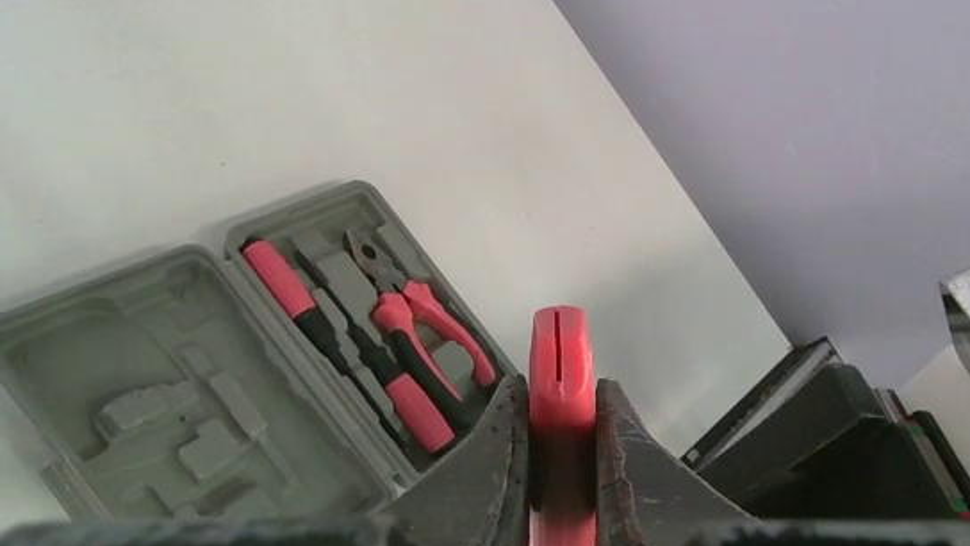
### Scanning the photo from its left edge to its right, does the centre come after or before the grey moulded plastic tray at (x=172, y=391)?
After.

### Which way should the camera turn, left or right, for the grey moulded plastic tray at (x=172, y=391) to still be visible after whatever is at the centre of the current view has left the frame?
Left.

